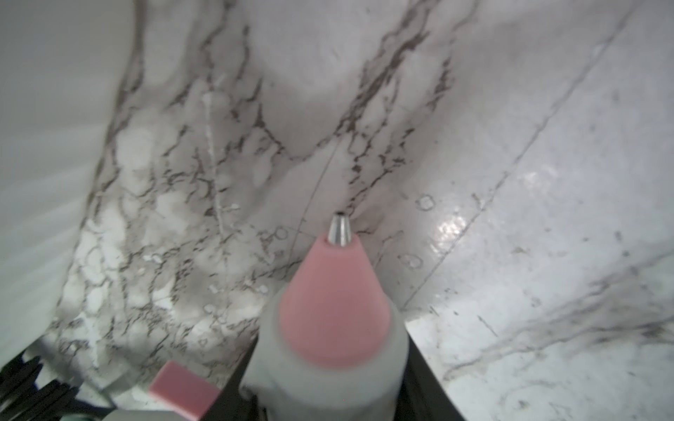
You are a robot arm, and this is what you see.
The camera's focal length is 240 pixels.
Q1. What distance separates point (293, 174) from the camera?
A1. Roughly 0.085 metres.

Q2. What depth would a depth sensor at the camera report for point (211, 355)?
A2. Roughly 0.132 metres.

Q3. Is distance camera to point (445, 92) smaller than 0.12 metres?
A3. Yes.

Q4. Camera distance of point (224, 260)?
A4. Roughly 0.106 metres.

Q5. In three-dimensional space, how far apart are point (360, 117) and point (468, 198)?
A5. Roughly 0.043 metres.

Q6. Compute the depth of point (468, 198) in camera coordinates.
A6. Roughly 0.077 metres.

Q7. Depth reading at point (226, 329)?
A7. Roughly 0.122 metres.

